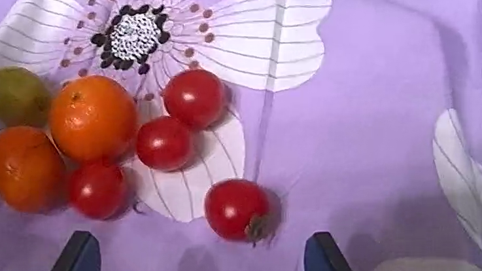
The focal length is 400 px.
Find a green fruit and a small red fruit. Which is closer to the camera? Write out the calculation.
Green fruit: pixel (18, 97), depth ≈ 21.1 cm
Small red fruit: pixel (237, 204), depth ≈ 16.4 cm
Compare the depths: 16.4 < 21.1
Answer: small red fruit
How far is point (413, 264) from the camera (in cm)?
13.4
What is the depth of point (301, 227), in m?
0.17
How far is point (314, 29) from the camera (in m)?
0.22
